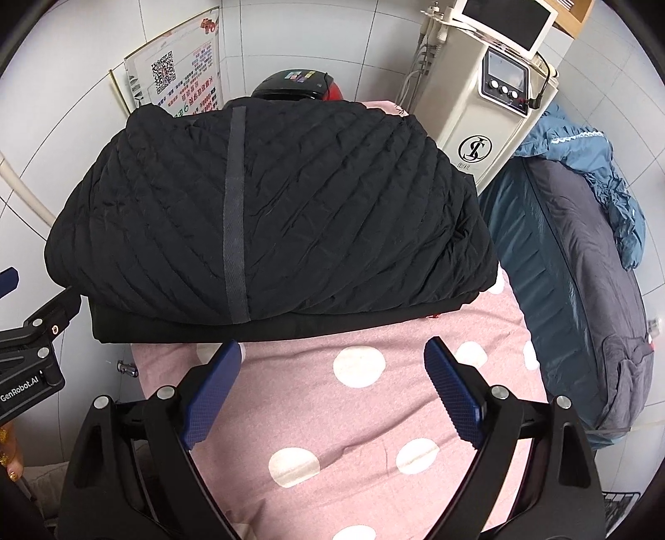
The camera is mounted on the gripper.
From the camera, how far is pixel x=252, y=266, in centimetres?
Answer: about 24.2 cm
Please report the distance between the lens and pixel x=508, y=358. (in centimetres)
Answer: about 37.5 cm
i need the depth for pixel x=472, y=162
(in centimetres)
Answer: about 87.8 cm
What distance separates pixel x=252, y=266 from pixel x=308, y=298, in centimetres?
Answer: about 7.2 cm
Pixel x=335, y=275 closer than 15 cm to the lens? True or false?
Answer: false
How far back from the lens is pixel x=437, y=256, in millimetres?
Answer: about 310 mm
